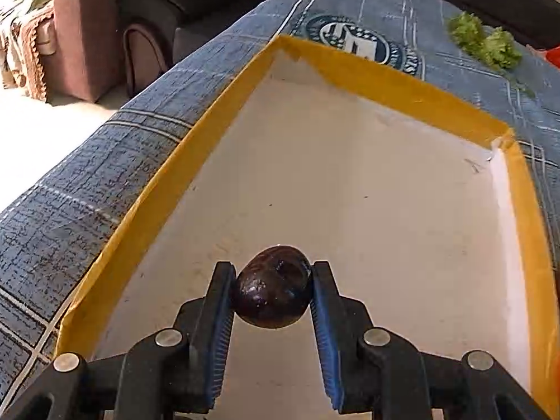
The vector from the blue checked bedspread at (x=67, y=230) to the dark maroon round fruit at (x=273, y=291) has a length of 125 mm.
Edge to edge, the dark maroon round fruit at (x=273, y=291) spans 23 mm.
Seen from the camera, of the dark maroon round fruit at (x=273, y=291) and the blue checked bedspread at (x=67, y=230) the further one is the blue checked bedspread.
